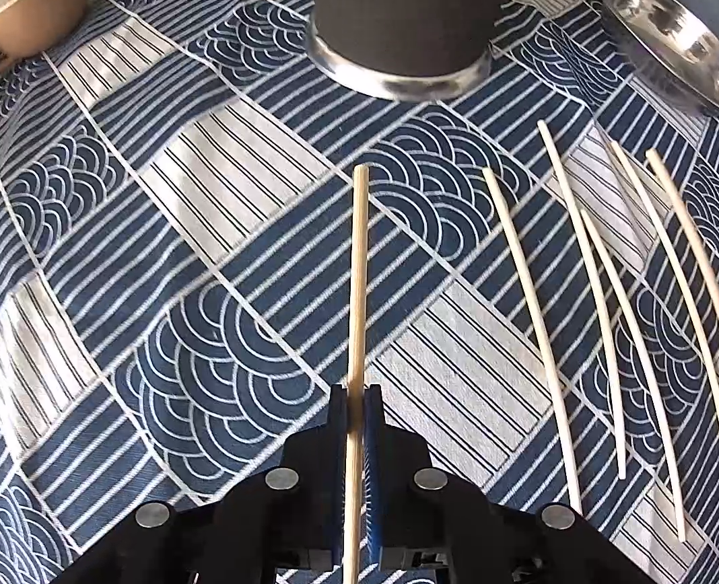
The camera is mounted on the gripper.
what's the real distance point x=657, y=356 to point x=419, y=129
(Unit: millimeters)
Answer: 173
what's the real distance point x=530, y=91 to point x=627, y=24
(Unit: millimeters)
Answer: 100
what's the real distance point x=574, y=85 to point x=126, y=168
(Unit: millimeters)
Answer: 271
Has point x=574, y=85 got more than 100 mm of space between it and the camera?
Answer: Yes
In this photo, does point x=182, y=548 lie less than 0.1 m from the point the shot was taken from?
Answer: Yes
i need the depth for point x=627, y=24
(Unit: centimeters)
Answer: 19
